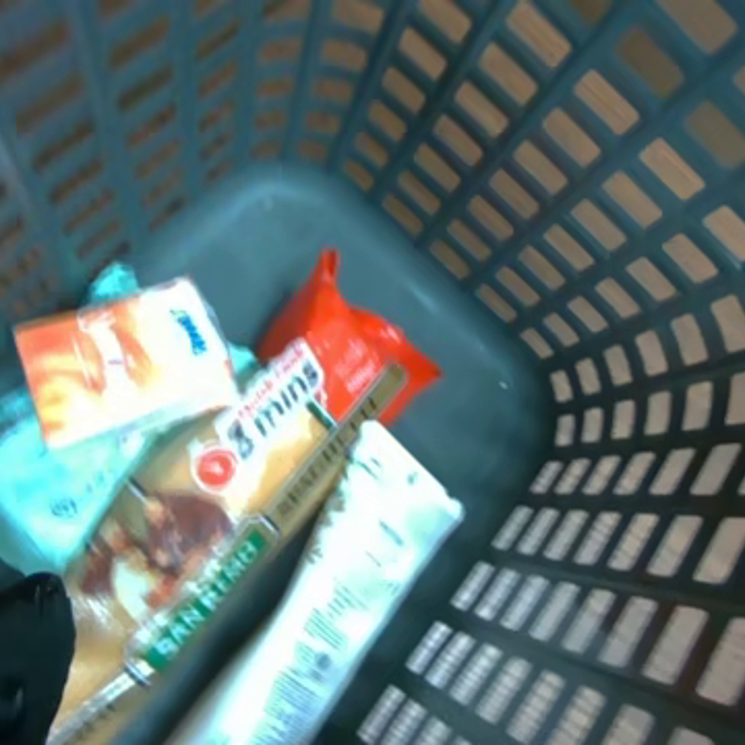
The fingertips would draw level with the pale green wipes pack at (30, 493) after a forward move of 152 mm.
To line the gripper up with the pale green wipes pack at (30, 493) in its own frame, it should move 157 mm left and 91 mm down.
